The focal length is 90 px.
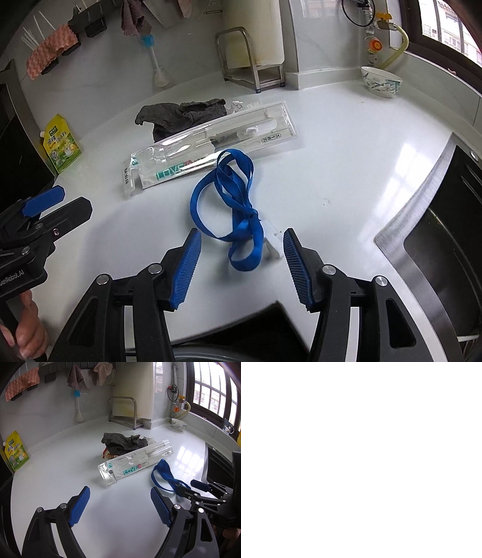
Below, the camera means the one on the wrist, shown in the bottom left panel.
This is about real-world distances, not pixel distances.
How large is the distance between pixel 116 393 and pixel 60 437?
0.40 metres

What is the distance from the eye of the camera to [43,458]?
293 mm

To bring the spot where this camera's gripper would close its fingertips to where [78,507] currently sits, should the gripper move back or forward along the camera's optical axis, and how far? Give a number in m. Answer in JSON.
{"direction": "back", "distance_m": 0.054}

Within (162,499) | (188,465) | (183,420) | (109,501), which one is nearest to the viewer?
(162,499)

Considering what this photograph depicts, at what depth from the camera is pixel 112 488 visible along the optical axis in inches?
8.15

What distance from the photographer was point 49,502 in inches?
6.48

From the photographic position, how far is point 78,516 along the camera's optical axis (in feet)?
0.24

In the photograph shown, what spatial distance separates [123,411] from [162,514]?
0.50m

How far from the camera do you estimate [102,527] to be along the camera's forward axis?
0.463ft

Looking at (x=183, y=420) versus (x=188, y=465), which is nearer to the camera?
(x=188, y=465)

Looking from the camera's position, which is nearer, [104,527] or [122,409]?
[104,527]

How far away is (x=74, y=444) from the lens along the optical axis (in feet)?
1.17

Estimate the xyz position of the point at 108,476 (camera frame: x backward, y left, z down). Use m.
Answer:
(-0.210, 0.029, 0.031)

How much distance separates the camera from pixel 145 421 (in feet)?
1.53

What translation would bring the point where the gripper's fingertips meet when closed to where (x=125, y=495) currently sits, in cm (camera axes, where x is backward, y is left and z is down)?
(-6.5, -1.2, 3.6)

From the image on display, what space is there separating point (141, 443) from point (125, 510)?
0.19m

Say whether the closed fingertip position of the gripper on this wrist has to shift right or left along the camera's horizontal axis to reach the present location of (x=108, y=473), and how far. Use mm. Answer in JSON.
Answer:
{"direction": "left", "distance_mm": 28}

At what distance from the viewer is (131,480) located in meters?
0.22

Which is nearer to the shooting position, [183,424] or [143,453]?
[143,453]

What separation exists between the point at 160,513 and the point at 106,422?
0.57 metres

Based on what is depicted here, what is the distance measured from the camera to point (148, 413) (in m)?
0.36

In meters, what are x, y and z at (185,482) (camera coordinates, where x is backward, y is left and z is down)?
(-0.212, -0.186, 0.054)

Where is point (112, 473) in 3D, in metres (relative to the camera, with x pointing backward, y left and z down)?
(-0.216, 0.019, 0.024)

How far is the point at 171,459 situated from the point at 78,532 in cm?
33.0

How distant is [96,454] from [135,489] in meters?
0.18

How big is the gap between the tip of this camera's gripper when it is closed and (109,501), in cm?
7.5

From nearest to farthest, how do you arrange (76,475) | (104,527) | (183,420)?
(104,527), (76,475), (183,420)
